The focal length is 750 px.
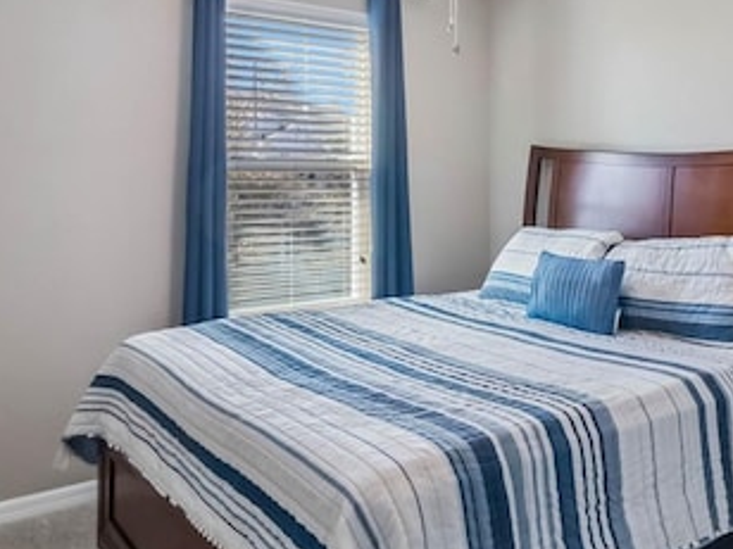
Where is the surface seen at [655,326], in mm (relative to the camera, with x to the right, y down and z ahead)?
(1060, 190, 2683)

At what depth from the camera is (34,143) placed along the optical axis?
3112 millimetres

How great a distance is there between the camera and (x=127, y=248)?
3.36 meters

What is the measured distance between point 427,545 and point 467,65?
3.30 metres

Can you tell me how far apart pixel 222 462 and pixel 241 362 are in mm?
510

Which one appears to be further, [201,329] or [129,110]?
[129,110]

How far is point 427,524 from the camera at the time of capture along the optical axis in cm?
151

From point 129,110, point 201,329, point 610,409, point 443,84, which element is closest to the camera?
point 610,409

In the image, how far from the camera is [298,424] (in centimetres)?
182

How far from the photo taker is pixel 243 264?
147 inches

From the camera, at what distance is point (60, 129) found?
3.16 metres

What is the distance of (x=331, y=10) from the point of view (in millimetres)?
3788

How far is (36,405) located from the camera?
323cm

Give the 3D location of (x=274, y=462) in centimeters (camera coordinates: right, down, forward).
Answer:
(-19, 41, 171)

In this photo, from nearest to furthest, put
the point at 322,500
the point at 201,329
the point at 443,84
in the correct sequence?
the point at 322,500 < the point at 201,329 < the point at 443,84

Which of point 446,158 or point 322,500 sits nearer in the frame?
point 322,500

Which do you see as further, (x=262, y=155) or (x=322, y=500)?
(x=262, y=155)

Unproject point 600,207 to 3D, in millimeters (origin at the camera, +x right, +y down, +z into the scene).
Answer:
(1150, -327, 3576)

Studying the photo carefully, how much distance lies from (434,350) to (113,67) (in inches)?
73.6

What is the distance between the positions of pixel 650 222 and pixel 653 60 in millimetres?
780

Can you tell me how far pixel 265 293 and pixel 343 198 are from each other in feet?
2.12

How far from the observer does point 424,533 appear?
1505 millimetres

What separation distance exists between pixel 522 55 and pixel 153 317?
2.40 m
